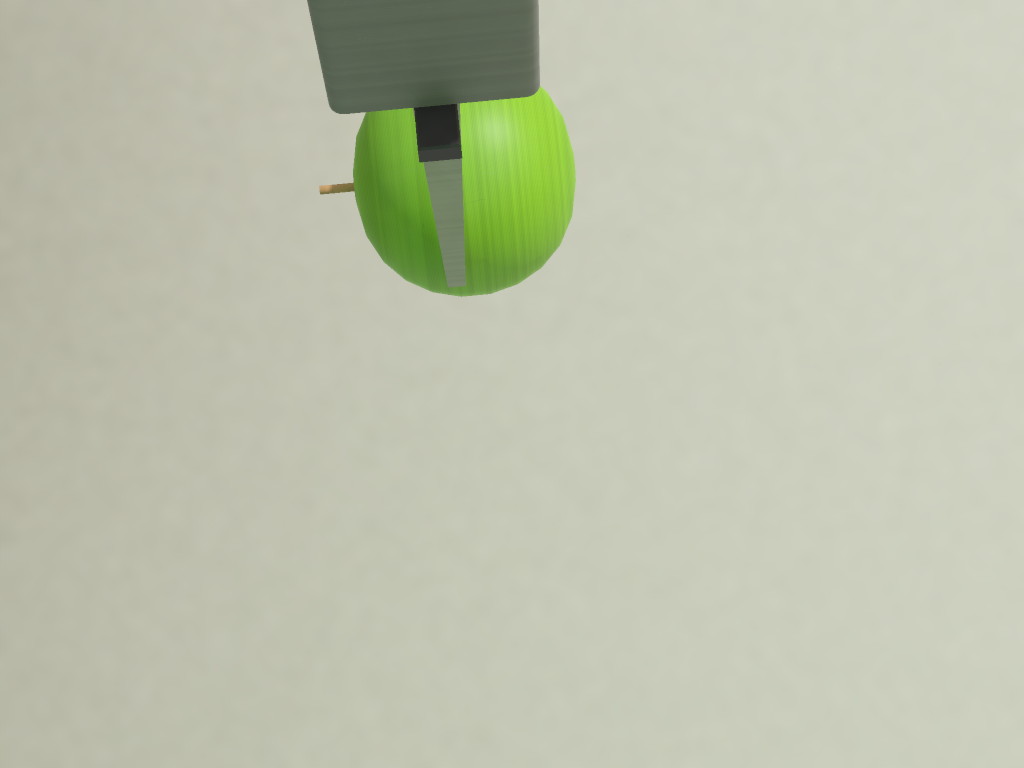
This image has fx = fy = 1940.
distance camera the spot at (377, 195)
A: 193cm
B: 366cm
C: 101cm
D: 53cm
D: 53cm
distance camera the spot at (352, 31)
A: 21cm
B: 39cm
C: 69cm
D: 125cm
B: 39cm
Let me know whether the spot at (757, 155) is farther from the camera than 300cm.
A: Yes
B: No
B: No
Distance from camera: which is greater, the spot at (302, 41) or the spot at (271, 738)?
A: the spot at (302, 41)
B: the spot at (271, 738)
A: the spot at (302, 41)
